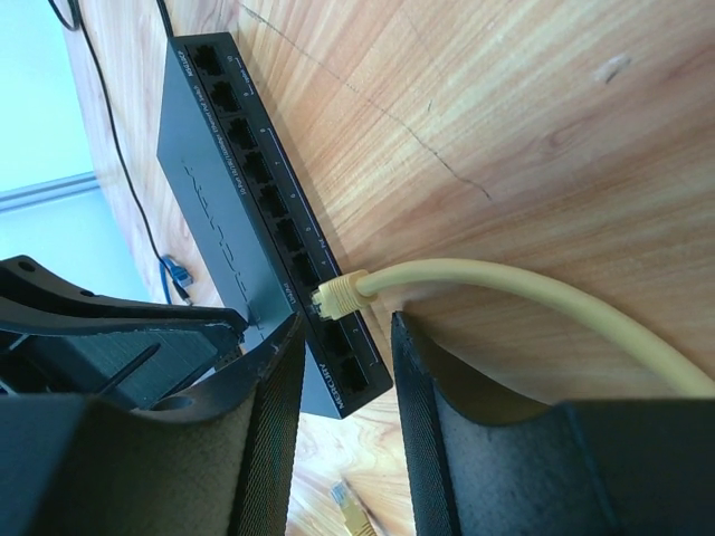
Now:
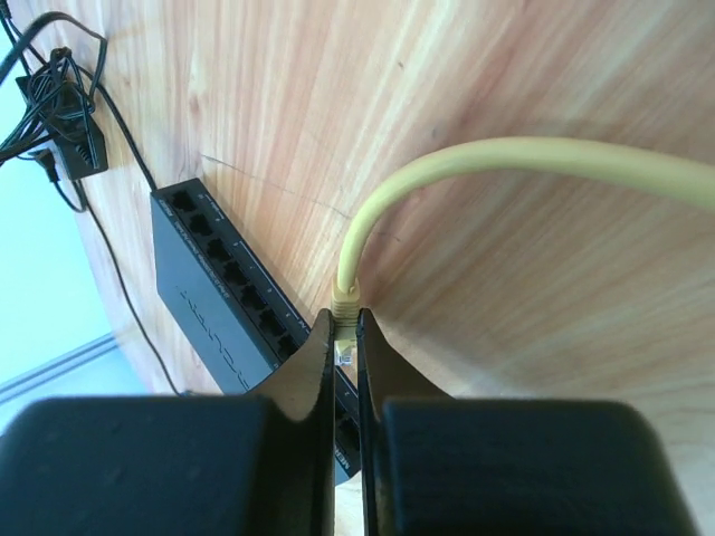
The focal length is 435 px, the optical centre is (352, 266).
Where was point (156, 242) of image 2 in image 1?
[165, 102]
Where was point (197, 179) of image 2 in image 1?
[228, 34]
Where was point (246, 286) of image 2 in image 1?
[267, 185]
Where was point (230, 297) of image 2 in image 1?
[247, 194]
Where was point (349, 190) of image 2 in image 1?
[440, 112]
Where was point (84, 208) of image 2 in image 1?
[76, 25]
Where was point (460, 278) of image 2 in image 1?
[557, 268]
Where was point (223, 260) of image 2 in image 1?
[246, 148]
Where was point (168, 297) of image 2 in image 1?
[168, 166]
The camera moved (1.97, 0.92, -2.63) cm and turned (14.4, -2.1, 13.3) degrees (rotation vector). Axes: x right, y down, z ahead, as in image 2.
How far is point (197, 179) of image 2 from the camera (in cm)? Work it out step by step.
In image 1: (228, 34)
Lens distortion: small
Without the rotation = (228, 34) rotated by (-14.4, 2.1, -13.3) degrees = (221, 190)
Disparity in x = 221 - 197 = 24 px
Pixels from centre = 221 - 352 = -131 px
Depth = (focal length * move right - pixels from centre * move ahead) / disparity = (435 * 1.97 - (-131) * (-2.63)) / 24 = (856.95 - 344.53) / 24 = 512.42 / 24 = 21.4 cm
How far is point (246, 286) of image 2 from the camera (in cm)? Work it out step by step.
In image 1: (267, 185)
Lens distortion: small
Without the rotation = (267, 185) rotated by (-14.4, 2.1, -13.3) degrees = (281, 314)
Disparity in x = 281 - 246 = 35 px
Pixels from centre = 281 - 352 = -71 px
Depth = (focal length * move right - pixels from centre * move ahead) / disparity = (435 * 1.97 - (-71) * (-2.63)) / 35 = (856.95 - 186.73) / 35 = 670.22 / 35 = 19.1 cm
